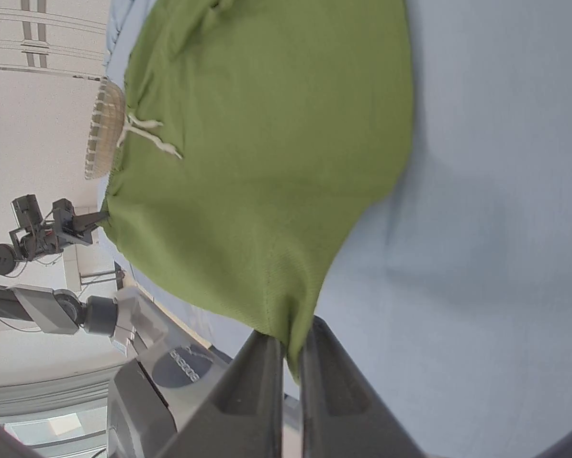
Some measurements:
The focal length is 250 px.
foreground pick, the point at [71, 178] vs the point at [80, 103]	The point at [80, 103].
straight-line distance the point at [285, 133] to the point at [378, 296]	11 cm.
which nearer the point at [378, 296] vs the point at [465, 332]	The point at [465, 332].
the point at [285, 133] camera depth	15 cm.
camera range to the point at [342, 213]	12 cm.
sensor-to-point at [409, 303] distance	11 cm.
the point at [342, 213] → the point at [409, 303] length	5 cm.
